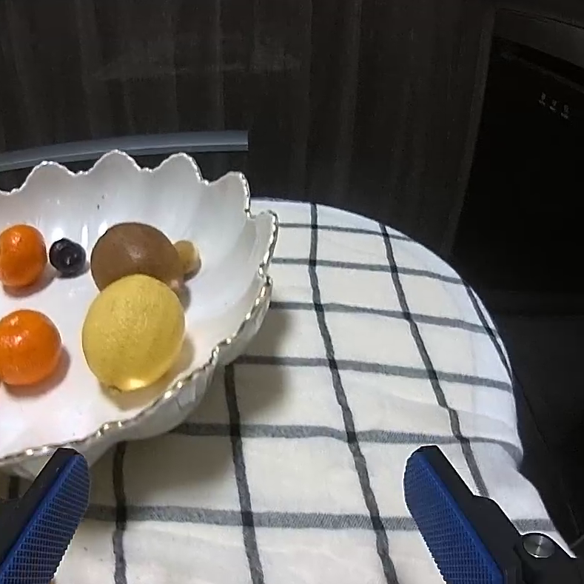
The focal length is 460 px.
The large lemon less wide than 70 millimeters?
Yes.
